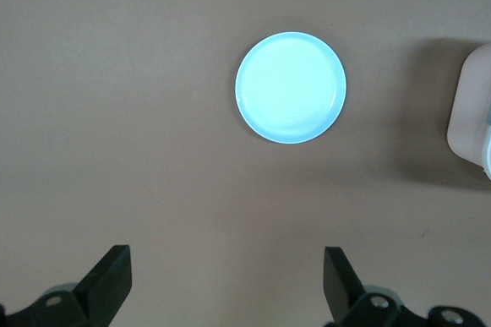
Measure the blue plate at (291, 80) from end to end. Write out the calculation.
Real span: about 18.6 cm
Endpoints: (291, 32), (291, 143)
Span in the image = 143 - 32 = 111 px
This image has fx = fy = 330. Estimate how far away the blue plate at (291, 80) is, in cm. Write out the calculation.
Distance from the camera = focal length * real span / span in the image = 330 * 18.6 / 111 = 55.3 cm
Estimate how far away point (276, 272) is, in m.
0.632
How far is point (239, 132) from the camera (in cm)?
58.2
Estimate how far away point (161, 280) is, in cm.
63.6
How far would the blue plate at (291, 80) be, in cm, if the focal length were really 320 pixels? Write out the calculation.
Distance from the camera = focal length * real span / span in the image = 320 * 18.6 / 111 = 53.6 cm
